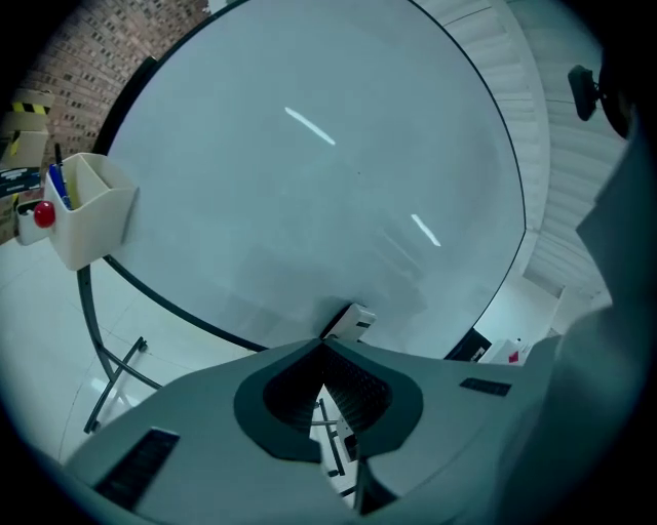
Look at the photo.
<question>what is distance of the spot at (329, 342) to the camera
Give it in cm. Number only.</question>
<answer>10.0</answer>
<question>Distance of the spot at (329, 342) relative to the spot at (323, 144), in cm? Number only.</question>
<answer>22.5</answer>
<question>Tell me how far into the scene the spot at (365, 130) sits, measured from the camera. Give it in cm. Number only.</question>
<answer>18.4</answer>
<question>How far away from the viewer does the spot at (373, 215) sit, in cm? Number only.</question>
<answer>22.8</answer>
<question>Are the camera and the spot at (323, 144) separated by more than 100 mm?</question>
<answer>yes</answer>
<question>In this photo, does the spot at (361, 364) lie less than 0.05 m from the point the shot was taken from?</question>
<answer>no</answer>
